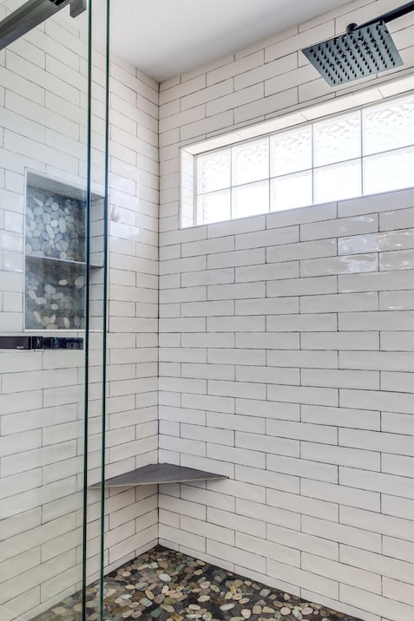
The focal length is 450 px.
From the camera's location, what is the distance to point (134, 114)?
250 cm

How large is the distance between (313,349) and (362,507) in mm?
683

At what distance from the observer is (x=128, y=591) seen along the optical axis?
2.07m

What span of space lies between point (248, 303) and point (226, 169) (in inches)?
31.0

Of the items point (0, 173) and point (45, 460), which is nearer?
point (45, 460)

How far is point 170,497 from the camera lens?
248 centimetres

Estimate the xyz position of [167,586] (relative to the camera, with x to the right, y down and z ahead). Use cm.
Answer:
(-18, 129, 210)

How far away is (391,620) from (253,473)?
0.79 meters

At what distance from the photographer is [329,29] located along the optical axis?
2.01 metres

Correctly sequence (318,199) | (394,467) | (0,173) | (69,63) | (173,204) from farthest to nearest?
1. (173,204)
2. (318,199)
3. (394,467)
4. (0,173)
5. (69,63)

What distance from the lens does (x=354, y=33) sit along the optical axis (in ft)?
4.49

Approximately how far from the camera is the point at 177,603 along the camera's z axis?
1969mm

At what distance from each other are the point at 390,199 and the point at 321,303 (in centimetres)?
52

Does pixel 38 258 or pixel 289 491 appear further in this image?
pixel 289 491

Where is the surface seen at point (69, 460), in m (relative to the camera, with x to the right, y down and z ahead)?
(-0.32, 0.35, 1.06)

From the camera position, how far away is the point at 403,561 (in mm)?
1732

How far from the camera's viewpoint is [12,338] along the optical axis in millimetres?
1350

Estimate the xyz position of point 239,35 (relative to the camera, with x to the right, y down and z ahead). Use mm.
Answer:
(157, -1332, 2189)

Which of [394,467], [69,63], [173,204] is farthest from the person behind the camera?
[173,204]

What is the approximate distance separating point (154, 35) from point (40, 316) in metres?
1.69

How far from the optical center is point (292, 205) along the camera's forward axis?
86.3 inches

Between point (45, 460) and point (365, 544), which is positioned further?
point (365, 544)

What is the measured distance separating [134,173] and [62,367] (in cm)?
164
